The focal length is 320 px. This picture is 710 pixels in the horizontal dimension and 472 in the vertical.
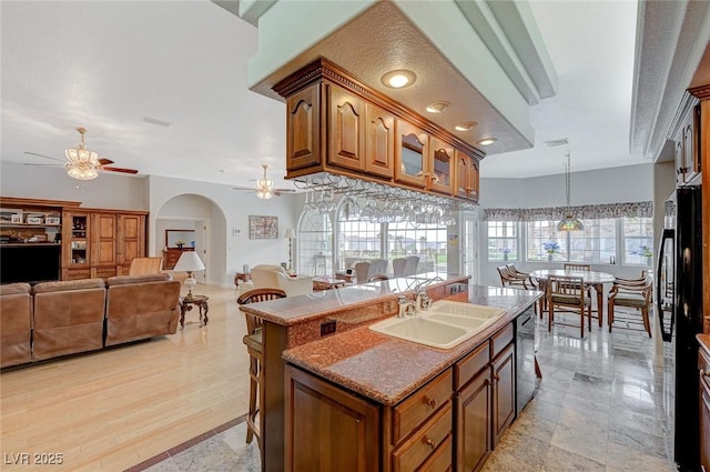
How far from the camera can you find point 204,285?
939cm

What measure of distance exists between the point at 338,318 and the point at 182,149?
4803 millimetres

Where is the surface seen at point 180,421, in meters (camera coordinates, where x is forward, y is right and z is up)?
(2.55, -1.39, -1.47)

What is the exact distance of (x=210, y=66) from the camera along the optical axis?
2.79 metres

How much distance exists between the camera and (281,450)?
1.78m

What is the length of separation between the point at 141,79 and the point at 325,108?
240 cm

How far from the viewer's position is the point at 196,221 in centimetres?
1003

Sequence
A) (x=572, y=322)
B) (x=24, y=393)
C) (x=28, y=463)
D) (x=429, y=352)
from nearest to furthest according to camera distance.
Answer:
(x=429, y=352), (x=28, y=463), (x=24, y=393), (x=572, y=322)

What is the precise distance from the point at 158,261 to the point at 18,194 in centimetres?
281

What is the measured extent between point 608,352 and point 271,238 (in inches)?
329

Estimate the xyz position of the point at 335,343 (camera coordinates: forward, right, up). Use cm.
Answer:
(174, -11, -58)

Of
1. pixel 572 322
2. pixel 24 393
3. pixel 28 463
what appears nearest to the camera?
pixel 28 463

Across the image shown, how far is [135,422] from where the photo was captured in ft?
8.31

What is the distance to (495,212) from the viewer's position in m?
7.56

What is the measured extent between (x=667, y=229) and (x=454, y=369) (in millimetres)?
2041

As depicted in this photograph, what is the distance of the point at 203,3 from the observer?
205 centimetres

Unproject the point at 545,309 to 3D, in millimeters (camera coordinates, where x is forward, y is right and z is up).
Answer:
(5504, 3266, -1257)

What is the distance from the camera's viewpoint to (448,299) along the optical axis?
2.91 meters

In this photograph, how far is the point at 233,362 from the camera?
3.71 m

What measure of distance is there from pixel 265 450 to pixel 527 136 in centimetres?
309

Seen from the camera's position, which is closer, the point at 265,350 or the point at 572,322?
the point at 265,350

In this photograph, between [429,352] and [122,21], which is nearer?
[429,352]

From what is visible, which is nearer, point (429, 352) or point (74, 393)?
point (429, 352)
